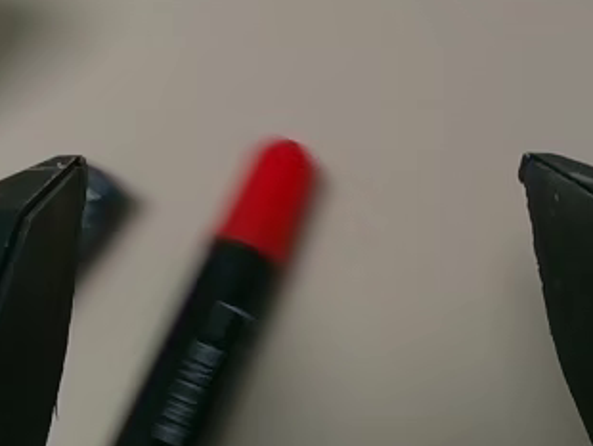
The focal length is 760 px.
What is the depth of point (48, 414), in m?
0.10
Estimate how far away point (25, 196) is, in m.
0.10
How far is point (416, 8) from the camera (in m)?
0.22
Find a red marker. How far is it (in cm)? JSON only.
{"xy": [219, 303], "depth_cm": 16.3}
